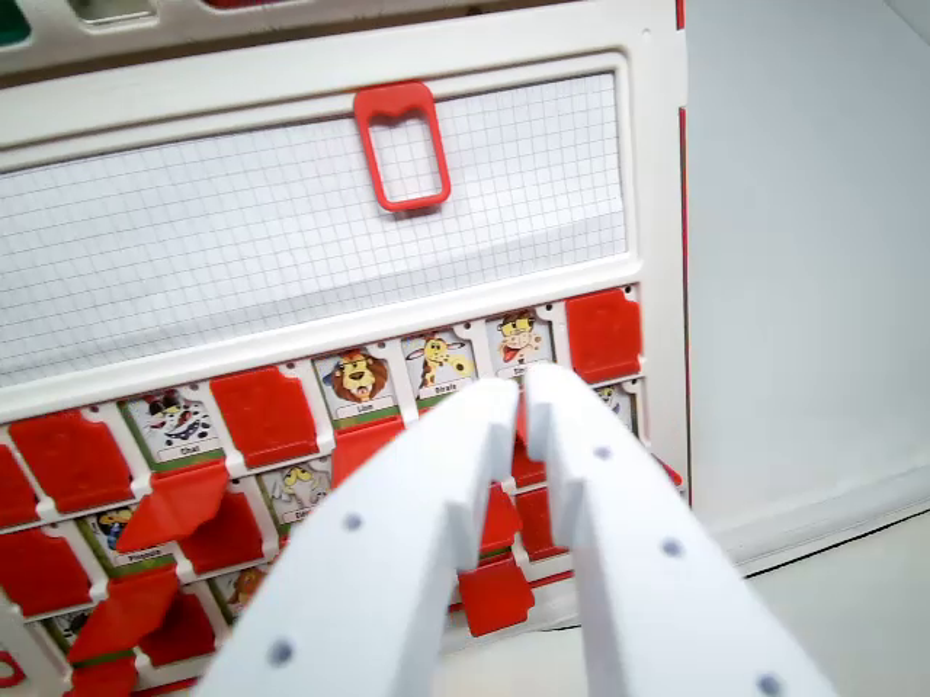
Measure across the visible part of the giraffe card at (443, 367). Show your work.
Real span ≈ 2.5 cm
Edges: (410, 376), (474, 360)
Span in pixels = √((474 − 410)² + (376 − 360)²) = 66 px
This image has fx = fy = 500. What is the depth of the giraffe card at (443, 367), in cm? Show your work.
Distance from the camera = focal length × real span ÷ span in pixels = 500 × 2.5 ÷ 66 = 18.9 cm
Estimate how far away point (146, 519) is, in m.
0.157
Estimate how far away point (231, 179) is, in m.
0.150
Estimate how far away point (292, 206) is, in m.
0.156
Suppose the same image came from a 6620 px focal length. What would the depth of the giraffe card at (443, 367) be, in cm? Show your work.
Distance from the camera = focal length × real span ÷ span in pixels = 6620 × 2.5 ÷ 66 = 250.8 cm
